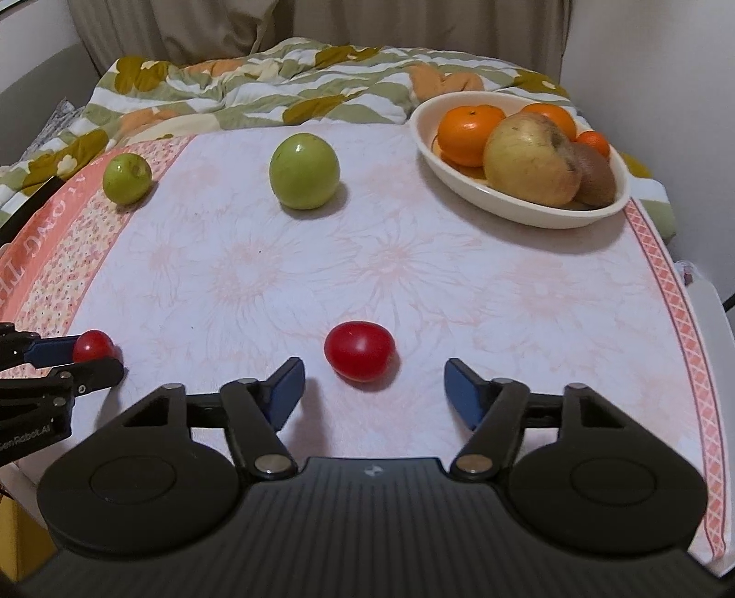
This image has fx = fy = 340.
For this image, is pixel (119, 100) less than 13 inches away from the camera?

Nope.

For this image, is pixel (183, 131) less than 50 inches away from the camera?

Yep.

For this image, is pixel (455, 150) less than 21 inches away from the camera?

Yep.

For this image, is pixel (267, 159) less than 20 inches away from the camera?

Yep.

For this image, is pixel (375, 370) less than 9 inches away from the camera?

Yep.

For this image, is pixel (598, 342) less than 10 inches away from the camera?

Yep.

